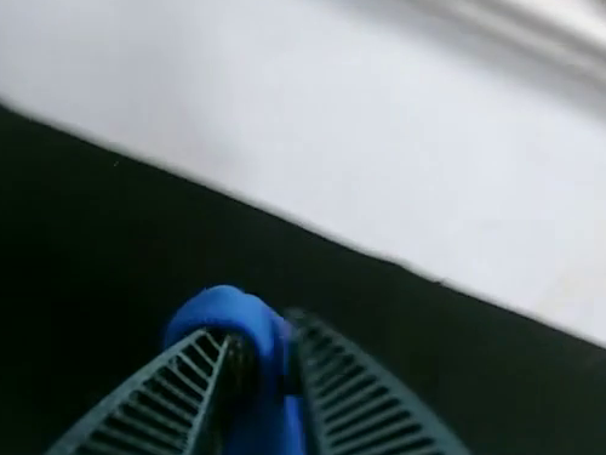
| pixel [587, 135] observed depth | 49.8 centimeters |
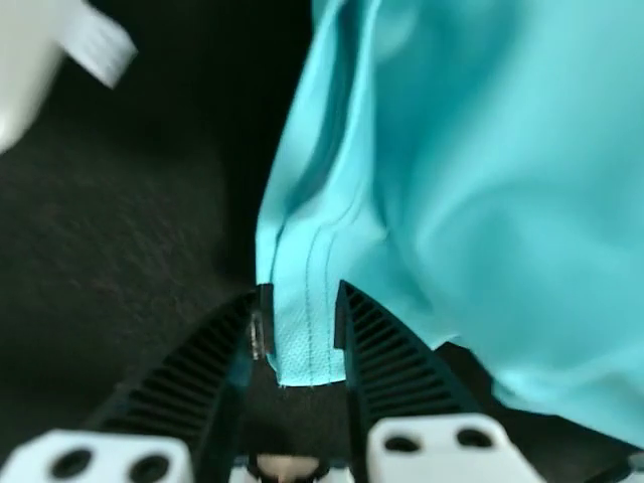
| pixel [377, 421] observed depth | 8.3 centimeters |
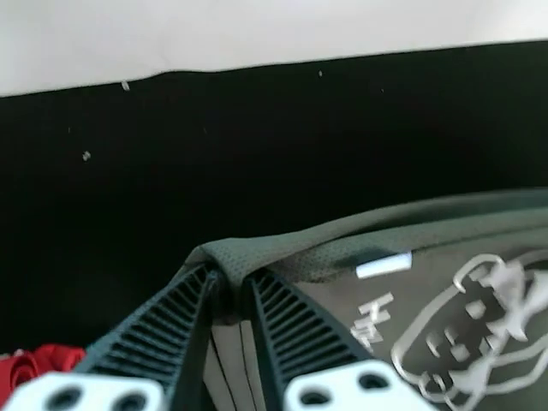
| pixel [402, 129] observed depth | 27.0 centimeters |
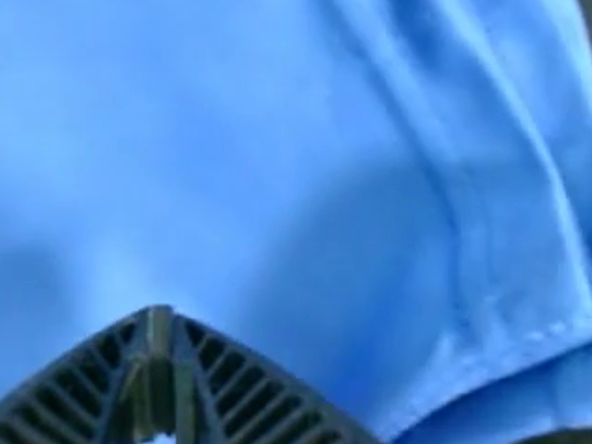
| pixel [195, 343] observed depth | 12.1 centimeters |
